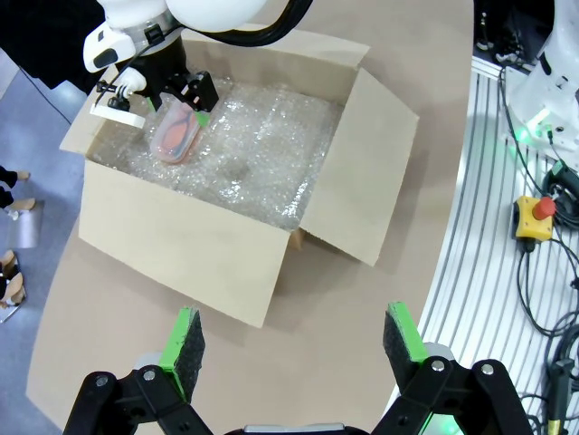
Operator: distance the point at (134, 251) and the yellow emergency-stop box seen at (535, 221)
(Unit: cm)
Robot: They're about 70.0 centimetres apart.
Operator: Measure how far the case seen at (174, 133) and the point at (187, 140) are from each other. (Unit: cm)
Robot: Roughly 3.0 centimetres.
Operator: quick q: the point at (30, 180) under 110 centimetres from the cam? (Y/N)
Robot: N
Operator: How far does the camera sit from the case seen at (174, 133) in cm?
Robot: 50.2 centimetres, roughly.
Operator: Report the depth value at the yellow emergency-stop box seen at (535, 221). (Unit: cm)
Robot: 51.1 centimetres or so.
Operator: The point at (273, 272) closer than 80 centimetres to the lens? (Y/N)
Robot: Y
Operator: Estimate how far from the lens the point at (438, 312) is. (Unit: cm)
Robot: Maybe 54.7 centimetres.
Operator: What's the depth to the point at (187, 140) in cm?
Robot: Depth: 49.7 centimetres.
